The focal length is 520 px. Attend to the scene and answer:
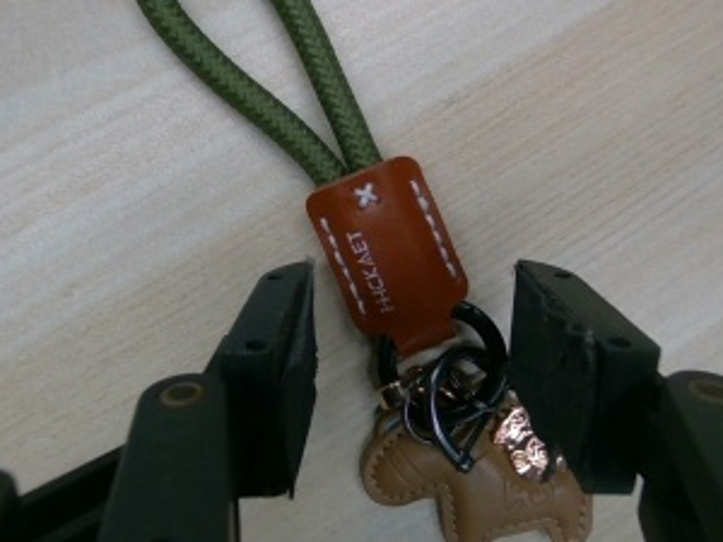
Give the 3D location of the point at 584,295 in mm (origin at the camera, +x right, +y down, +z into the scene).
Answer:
(36, 4, 83)

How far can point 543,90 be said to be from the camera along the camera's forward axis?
0.122 meters

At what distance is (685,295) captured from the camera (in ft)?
0.435

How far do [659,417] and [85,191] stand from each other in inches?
4.49

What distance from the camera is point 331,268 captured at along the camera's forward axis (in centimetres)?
12.1

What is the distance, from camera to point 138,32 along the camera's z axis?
11.1 cm

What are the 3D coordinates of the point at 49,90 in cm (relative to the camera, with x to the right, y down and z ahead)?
(-6.5, -3.8, 11.0)

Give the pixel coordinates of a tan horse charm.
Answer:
(463, 499)

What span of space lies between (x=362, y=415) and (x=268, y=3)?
0.096 metres

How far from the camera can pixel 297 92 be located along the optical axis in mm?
116

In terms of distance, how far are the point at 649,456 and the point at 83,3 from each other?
0.132 m

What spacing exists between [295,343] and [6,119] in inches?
3.26

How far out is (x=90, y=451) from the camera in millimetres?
120

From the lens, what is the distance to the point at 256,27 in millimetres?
113

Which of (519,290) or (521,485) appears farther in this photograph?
(521,485)

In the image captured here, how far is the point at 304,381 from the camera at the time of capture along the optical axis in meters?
0.085

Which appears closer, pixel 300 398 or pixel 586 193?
pixel 300 398
